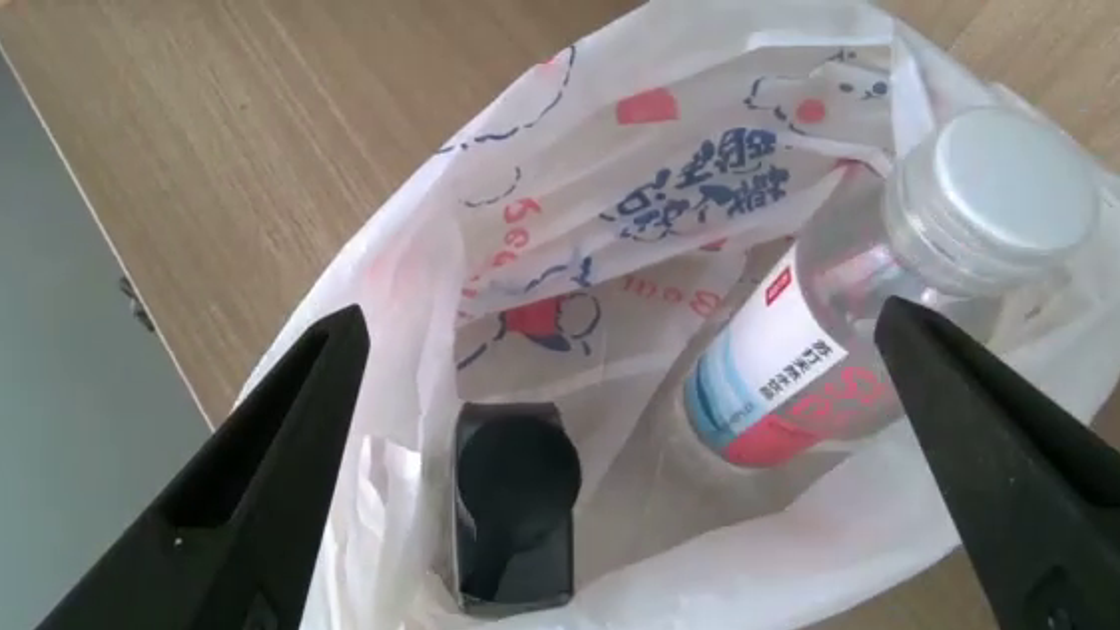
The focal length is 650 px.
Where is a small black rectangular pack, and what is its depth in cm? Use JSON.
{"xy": [513, 497], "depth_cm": 15.8}
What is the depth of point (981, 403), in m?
0.089
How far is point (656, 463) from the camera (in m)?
0.298
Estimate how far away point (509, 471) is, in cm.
16.0
